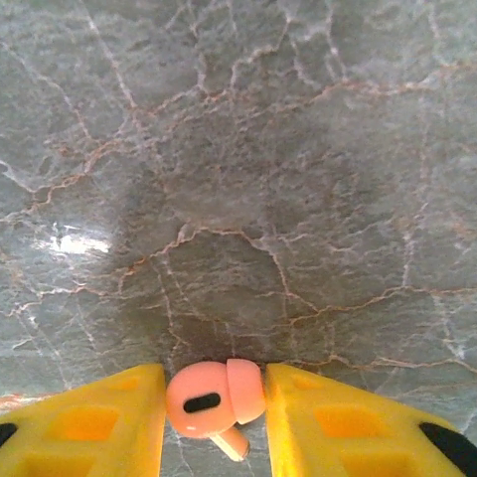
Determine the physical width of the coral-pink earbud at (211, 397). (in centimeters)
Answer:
Approximately 2.1 cm
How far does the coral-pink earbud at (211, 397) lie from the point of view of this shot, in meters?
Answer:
Approximately 0.083 m
